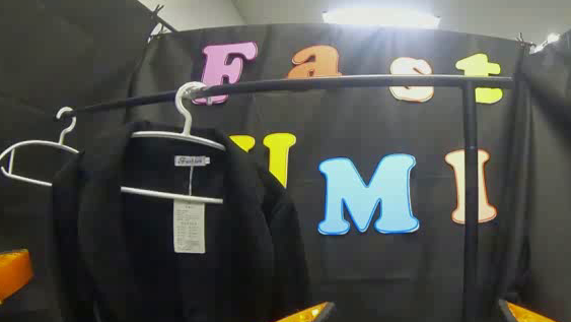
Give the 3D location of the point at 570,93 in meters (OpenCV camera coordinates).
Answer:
(0.835, -0.255, 0.682)

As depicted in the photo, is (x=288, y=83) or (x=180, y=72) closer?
(x=288, y=83)

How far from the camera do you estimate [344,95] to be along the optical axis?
1.180 metres

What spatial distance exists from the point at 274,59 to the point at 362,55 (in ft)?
1.219

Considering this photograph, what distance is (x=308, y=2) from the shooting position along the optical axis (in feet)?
9.001

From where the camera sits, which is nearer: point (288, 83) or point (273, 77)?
point (288, 83)

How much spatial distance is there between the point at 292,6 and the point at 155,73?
76.13 inches

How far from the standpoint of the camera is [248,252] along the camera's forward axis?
0.474 meters

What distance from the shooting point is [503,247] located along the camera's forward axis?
83.3 cm

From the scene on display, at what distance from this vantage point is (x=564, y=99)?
708mm

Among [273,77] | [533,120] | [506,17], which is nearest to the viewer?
[533,120]

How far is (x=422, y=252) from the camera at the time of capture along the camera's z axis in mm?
904

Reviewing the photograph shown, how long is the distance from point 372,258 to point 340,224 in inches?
6.25

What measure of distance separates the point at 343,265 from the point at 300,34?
1.078 metres

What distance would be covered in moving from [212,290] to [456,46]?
131.8 cm

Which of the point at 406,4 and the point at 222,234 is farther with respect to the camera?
the point at 406,4

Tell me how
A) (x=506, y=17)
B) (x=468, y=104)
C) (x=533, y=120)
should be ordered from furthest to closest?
(x=506, y=17), (x=533, y=120), (x=468, y=104)

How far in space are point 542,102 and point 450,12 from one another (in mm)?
2139

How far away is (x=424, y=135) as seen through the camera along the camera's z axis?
3.411 feet

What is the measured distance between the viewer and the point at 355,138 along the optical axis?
3.626ft

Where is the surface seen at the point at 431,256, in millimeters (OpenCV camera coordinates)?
(435, 343, 890)

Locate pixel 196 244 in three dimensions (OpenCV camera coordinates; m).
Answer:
(-0.147, 0.136, 0.475)

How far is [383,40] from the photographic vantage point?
125.0 centimetres
